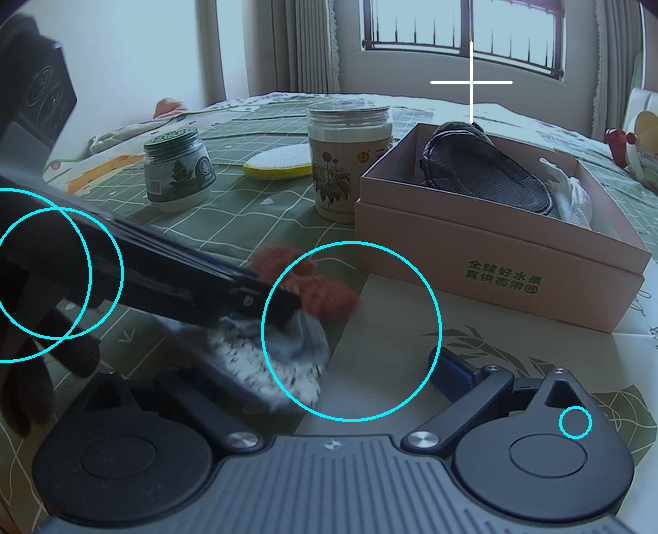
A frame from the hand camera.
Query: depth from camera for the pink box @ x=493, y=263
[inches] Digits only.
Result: 6.4
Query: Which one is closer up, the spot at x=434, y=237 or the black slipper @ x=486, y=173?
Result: spot at x=434, y=237
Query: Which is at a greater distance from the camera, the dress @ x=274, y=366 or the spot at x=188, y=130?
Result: spot at x=188, y=130
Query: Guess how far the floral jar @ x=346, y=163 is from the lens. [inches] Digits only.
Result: 9.2
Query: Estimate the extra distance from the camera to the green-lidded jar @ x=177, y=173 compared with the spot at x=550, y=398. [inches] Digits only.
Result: 8.2
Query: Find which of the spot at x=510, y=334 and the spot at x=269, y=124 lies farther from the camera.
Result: spot at x=269, y=124
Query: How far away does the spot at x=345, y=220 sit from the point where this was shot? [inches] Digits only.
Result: 10.3
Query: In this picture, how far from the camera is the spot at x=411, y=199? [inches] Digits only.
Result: 6.5
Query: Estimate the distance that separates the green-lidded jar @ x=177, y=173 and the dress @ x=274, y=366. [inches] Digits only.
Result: 9.9
